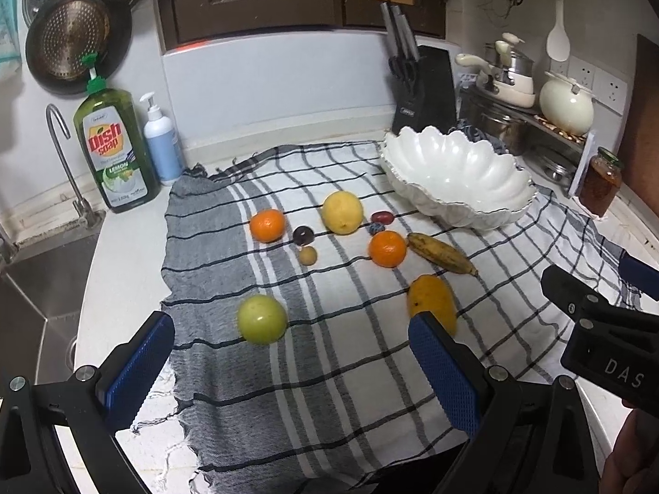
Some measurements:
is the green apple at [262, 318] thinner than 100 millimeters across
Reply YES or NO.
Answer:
YES
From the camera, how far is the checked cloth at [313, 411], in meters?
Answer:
Roughly 0.213 meters.
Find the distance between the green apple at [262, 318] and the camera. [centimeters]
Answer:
About 25.2 centimeters.
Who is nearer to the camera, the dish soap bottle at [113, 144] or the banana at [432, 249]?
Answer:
the banana
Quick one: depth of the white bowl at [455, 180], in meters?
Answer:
The white bowl at [455, 180] sits about 0.470 meters away.
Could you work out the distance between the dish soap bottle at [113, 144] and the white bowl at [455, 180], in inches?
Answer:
About 24.2 inches.
